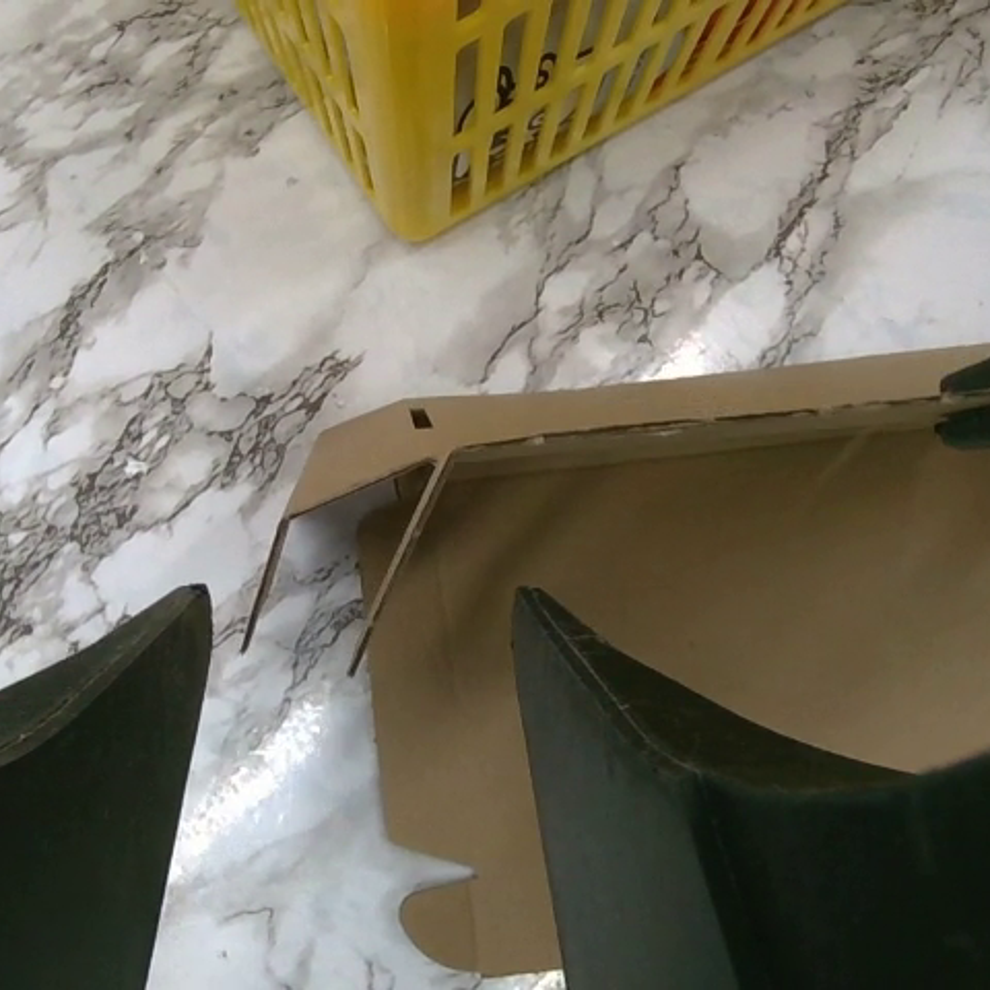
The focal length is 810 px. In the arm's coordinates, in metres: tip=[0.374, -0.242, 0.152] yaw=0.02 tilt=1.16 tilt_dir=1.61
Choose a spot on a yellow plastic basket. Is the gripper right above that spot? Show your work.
Yellow plastic basket: pixel (421, 87)
Spot straight below the gripper: (392, 668)
Gap right in the picture ≈ 0.013 m
Gap up in the picture ≈ 0.141 m
Picture right, in the arm's axes = (cos(yaw), sin(yaw)) = (cos(0.02), sin(0.02)) = (1.000, 0.020)
Picture up, in the arm's axes = (-sin(yaw), cos(yaw)) = (-0.020, 1.000)
Move = gap right * picture right + gap up * picture up = 0.013 * (1.000, 0.020) + 0.141 * (-0.020, 1.000) = (0.010, 0.141) m
New position = tip + move = (0.374, -0.242) + (0.010, 0.141) = (0.384, -0.101) m
Distance to move = sqrt(0.010^2 + 0.141^2) = 0.141 m
Lined up (within 0.02 m)? 0.141 >= 0.02, so no
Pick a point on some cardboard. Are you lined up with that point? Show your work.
Cardboard: pixel (774, 535)
Spot straight below the gripper: (392, 668)
Gap right in the picture ≈ 0.134 m
Gap up in the picture ≈ 0.045 m
Picture right, in the arm's axes = (cos(yaw), sin(yaw)) = (cos(0.02), sin(0.02)) = (1.000, 0.020)
Picture up, in the arm's axes = (-sin(yaw), cos(yaw)) = (-0.020, 1.000)
Move = gap right * picture right + gap up * picture up = 0.134 * (1.000, 0.020) + 0.045 * (-0.020, 1.000) = (0.133, 0.048) m
New position = tip + move = (0.374, -0.242) + (0.133, 0.048) = (0.507, -0.194) m
Distance to move = sqrt(0.133^2 + 0.048^2) = 0.141 m
Lined up (within 0.02 m)? 0.141 >= 0.02, so no
